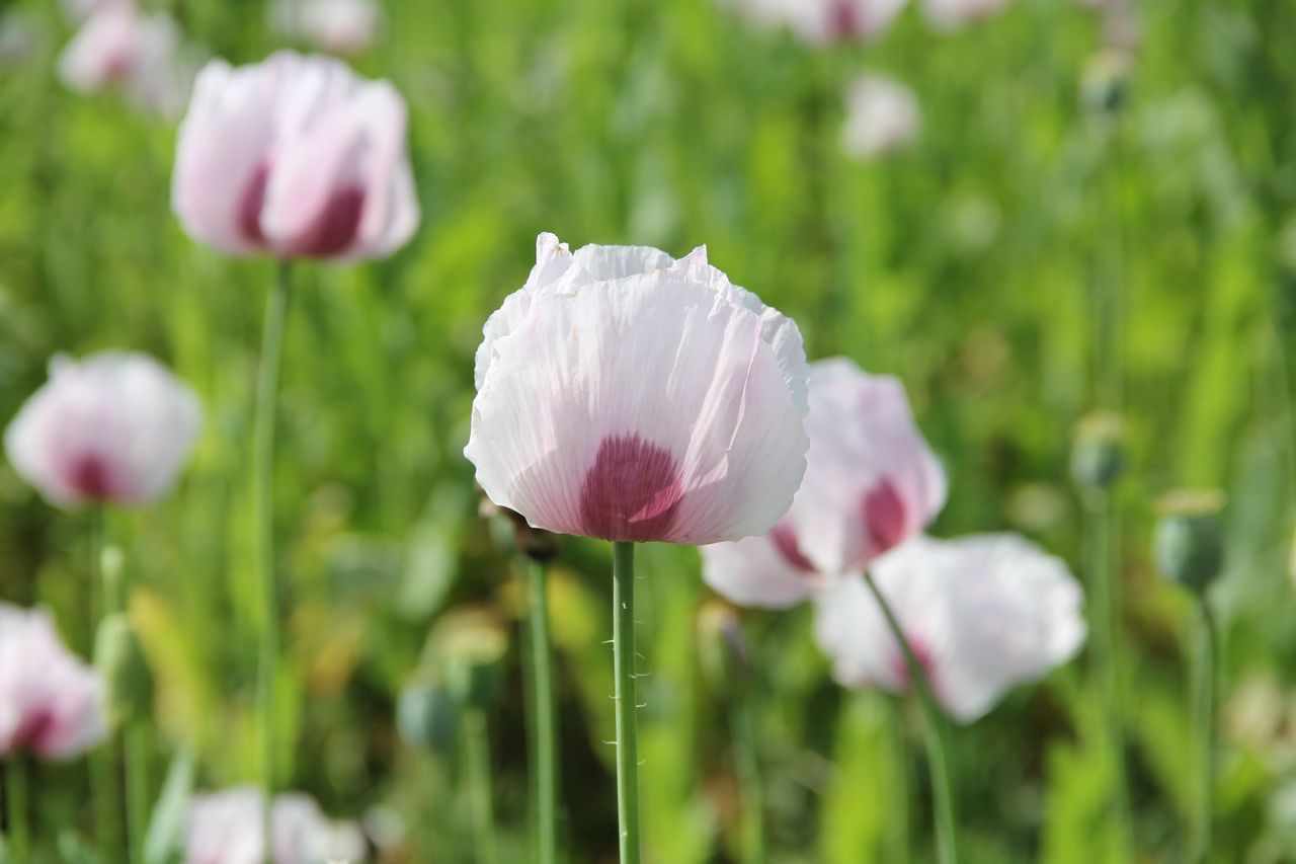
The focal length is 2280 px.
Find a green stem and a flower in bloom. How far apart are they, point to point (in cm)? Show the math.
Green stem: pixel (267, 518), depth ~ 84.6 cm
Flower in bloom: pixel (638, 400), depth ~ 57.0 cm
Offset in the image plane ~ 14.4 cm
Depth offset = 84.6 - 57.0 = 27.6 cm
Distance = sqrt(offset in the image plane**2 + depth offset**2) = sqrt(14.4**2 + 27.6**2) = 31.1 cm
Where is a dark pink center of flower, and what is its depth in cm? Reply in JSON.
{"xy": [630, 490], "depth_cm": 57.7}
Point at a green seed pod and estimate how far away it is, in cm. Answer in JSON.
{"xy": [122, 671], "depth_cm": 80.2}
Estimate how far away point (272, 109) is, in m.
0.88
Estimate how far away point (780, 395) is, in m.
0.57
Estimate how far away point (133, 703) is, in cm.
80.7
